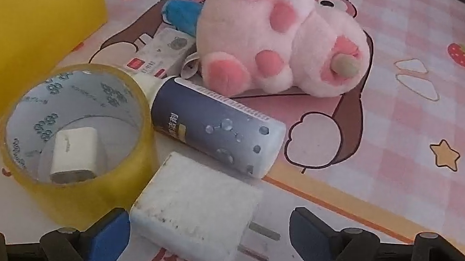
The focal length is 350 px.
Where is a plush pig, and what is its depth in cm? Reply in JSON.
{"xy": [279, 40], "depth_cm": 18.3}
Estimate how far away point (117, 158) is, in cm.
19.7
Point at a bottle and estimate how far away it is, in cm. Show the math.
Position in the image: (219, 133)
Edges: (189, 146), (214, 92)
Size in the image = √((214 - 189)² + (146 - 92)²) = 60 px
True size ≈ 3.2 cm
Distance = focal length × true size / size in the image = 350 × 3.2 / 60 = 18.7 cm
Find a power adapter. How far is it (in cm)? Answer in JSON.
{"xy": [196, 221], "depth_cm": 14.9}
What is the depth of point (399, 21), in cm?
29.1
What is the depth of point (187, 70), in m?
0.235
